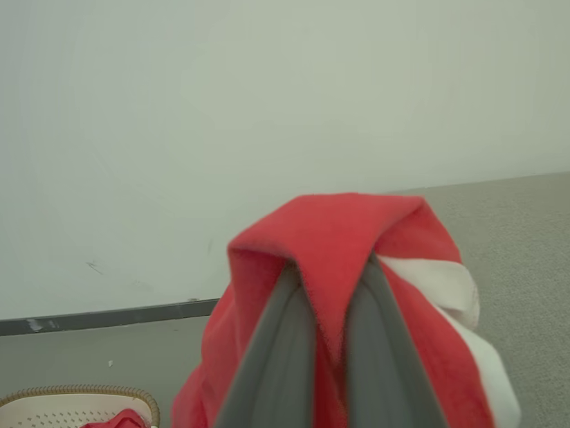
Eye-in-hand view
What distance is the basket at (44, 402) from the camera at? Answer: 53.3 cm
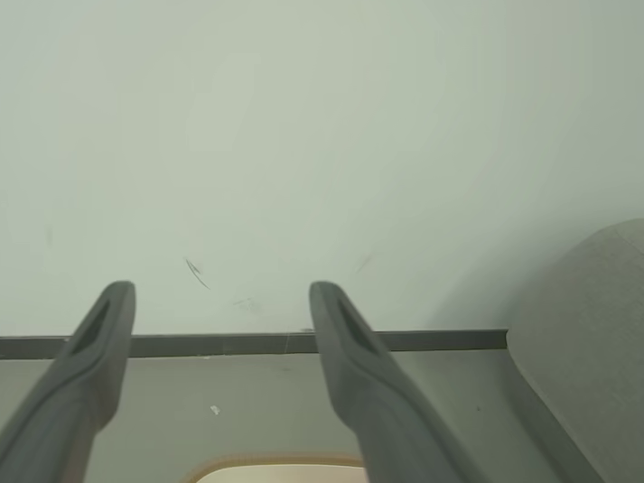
What distance is pixel (80, 279) from the camera at? Answer: 56.6 cm
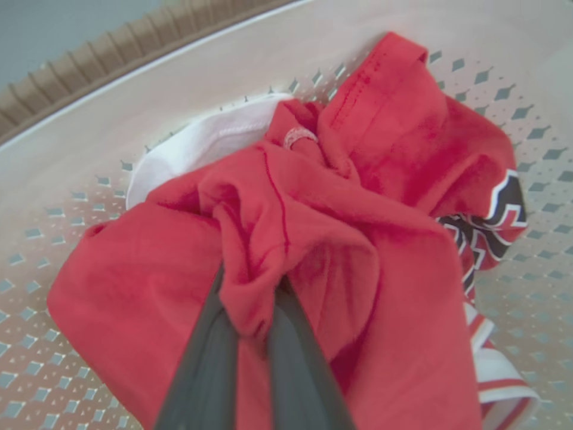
What distance is the basket at (53, 120) from the camera at? Answer: 8.3 cm
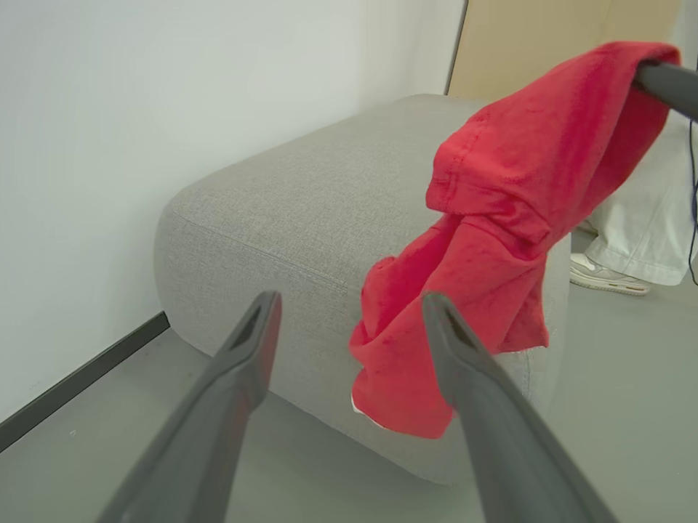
What distance is the hanging garment at (497, 217) from the camera at? Answer: 20.3 cm
